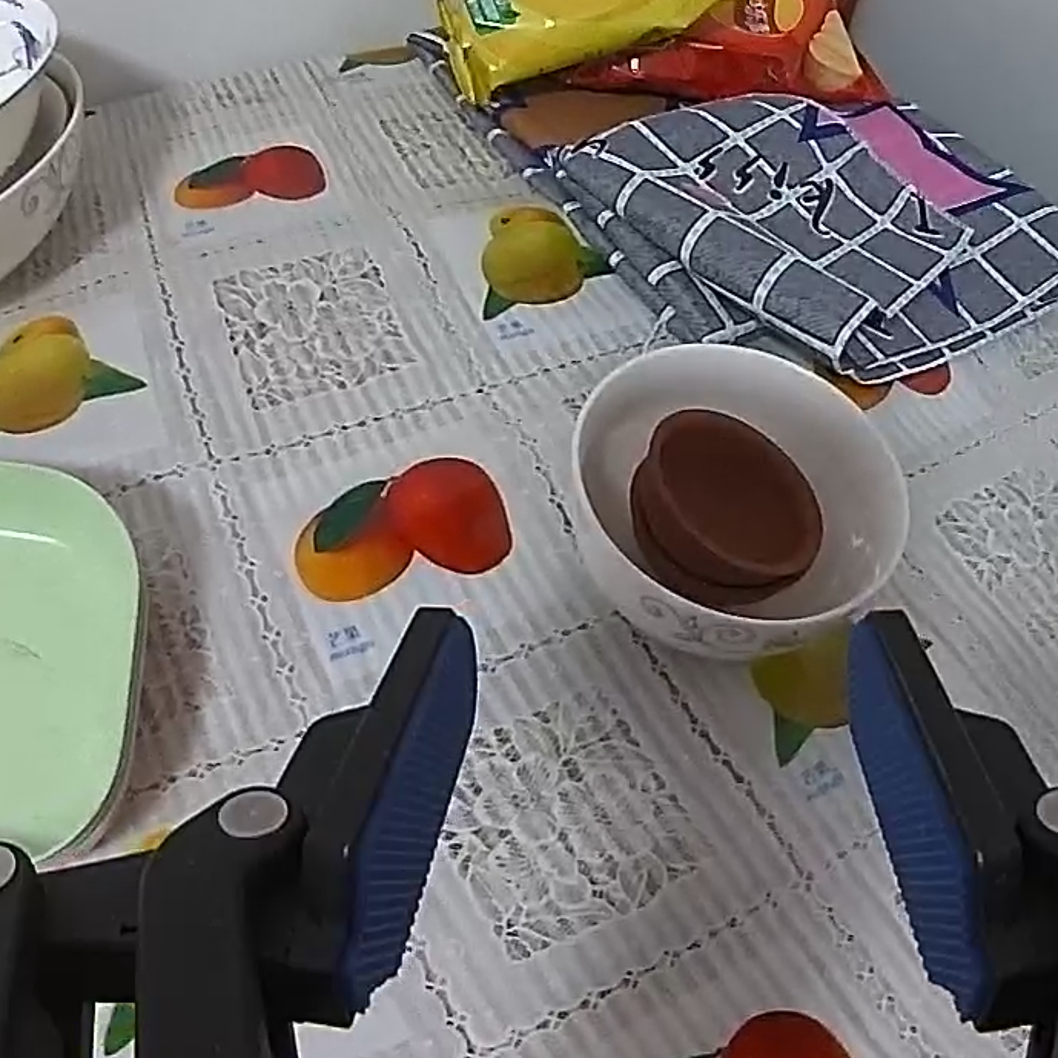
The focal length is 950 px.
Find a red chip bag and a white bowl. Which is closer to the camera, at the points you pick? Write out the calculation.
Red chip bag: at (782, 43), depth: about 56.4 cm
White bowl: at (859, 487), depth: about 35.2 cm
Compare the depths: 35.2 < 56.4
Answer: white bowl
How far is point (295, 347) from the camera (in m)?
0.395
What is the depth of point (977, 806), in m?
0.079
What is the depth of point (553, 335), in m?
0.436
